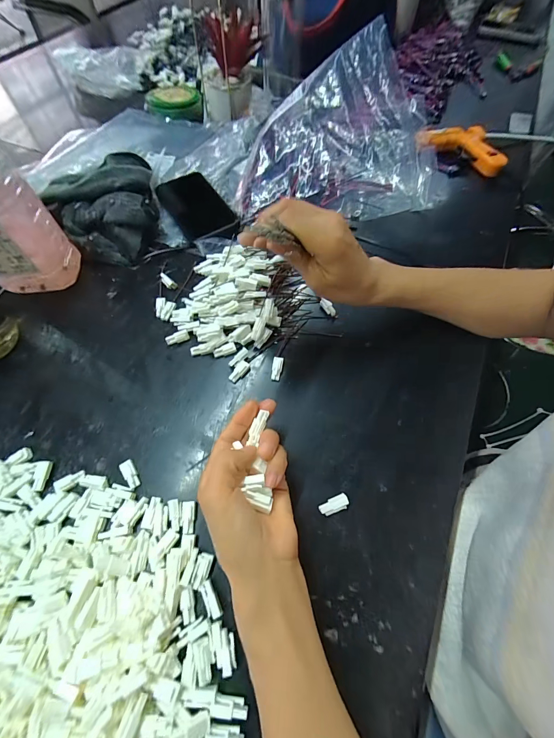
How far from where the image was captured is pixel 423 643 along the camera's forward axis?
23.0 centimetres

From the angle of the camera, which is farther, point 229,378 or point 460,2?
point 460,2

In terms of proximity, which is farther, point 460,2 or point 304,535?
point 460,2

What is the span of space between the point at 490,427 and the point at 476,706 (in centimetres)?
39.4

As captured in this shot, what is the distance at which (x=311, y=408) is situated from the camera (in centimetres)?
31.7

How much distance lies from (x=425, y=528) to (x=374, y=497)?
0.046 meters

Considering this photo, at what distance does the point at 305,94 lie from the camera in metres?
0.400

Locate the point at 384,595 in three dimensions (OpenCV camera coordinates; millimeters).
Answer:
(83, 176, 242)

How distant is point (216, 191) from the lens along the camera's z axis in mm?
480

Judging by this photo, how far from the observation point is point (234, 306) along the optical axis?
13.66 inches

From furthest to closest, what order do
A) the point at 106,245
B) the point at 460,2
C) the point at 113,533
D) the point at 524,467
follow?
the point at 460,2 → the point at 106,245 → the point at 524,467 → the point at 113,533

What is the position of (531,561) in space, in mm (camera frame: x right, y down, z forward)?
(188, 142, 230)

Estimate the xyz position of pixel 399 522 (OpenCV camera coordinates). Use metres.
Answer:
(0.104, 0.131, 0.265)

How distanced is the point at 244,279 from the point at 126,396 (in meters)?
0.182

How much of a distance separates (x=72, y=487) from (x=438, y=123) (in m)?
0.837

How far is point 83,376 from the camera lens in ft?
1.111

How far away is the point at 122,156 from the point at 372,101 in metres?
0.376

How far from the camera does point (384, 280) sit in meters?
0.303

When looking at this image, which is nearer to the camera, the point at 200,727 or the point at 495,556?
the point at 200,727

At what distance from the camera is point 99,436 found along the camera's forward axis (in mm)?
307

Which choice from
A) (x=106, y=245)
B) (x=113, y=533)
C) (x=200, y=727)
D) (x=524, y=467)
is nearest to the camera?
(x=200, y=727)

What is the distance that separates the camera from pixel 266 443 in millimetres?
247

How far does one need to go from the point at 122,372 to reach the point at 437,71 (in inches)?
34.00
